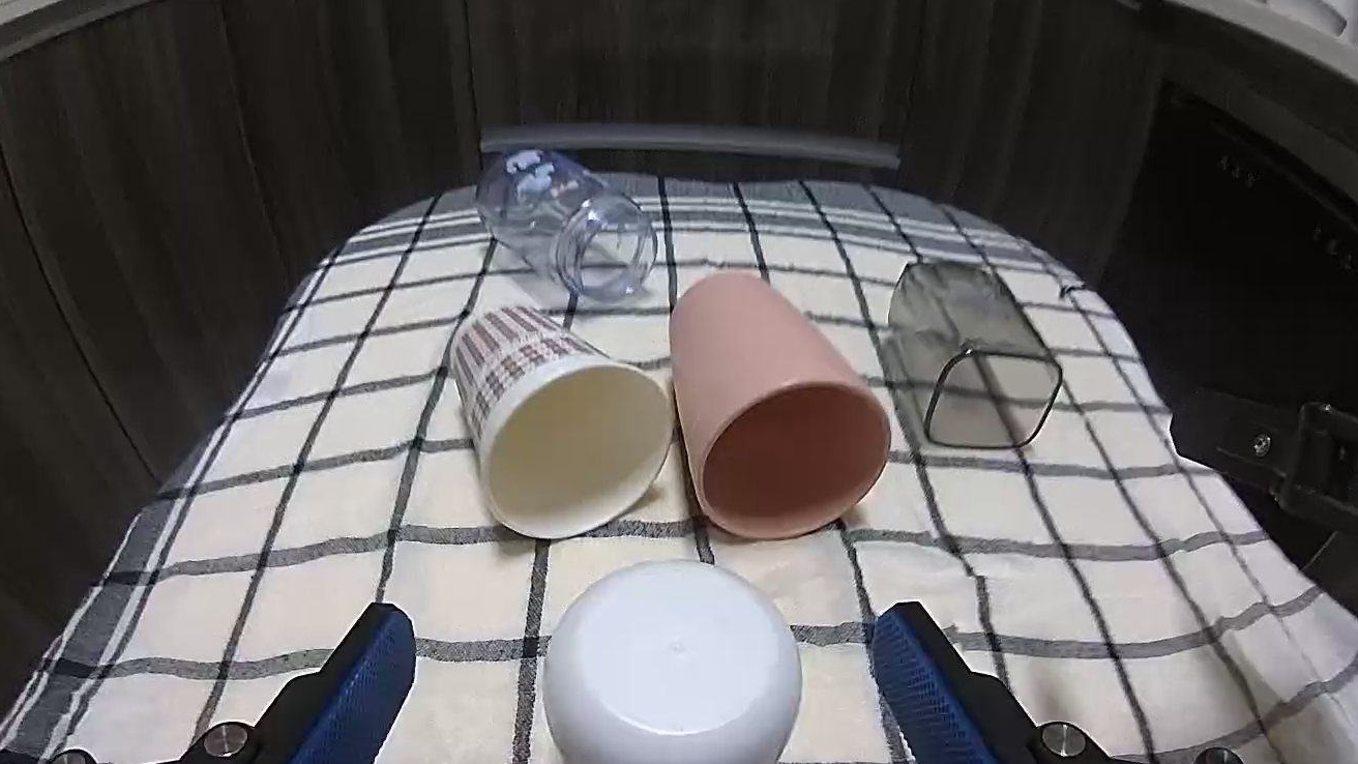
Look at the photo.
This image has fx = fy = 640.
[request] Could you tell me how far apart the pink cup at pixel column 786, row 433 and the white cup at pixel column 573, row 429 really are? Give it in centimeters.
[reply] 8.8 centimeters
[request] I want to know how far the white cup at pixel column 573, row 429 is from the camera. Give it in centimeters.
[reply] 22.4 centimeters
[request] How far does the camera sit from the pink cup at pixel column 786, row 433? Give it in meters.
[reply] 0.255 meters
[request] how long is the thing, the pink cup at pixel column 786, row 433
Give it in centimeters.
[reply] 11.3 centimeters
